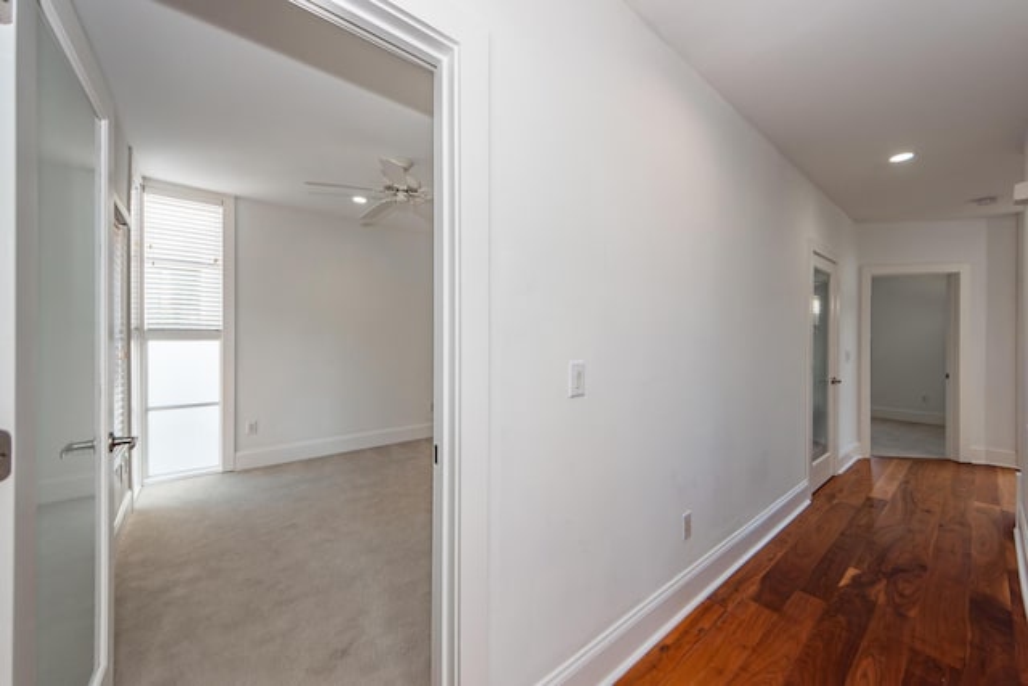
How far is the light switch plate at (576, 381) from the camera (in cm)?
152.4
